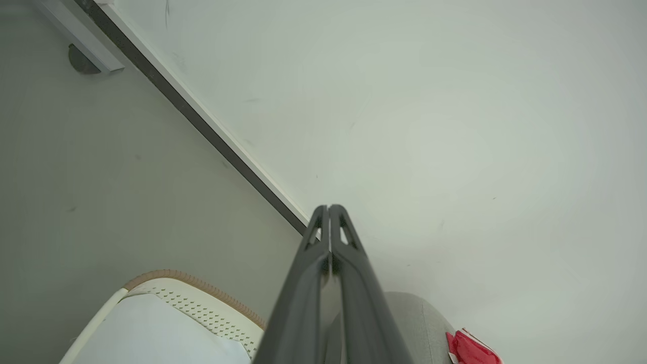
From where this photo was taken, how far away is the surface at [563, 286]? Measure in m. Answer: 0.84 metres
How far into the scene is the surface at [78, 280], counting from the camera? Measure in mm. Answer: 367 millimetres
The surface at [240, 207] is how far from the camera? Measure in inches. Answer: 28 inches
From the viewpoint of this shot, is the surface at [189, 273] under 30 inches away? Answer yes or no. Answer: Yes
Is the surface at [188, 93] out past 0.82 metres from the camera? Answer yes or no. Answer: No
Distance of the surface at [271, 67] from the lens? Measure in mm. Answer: 584 millimetres
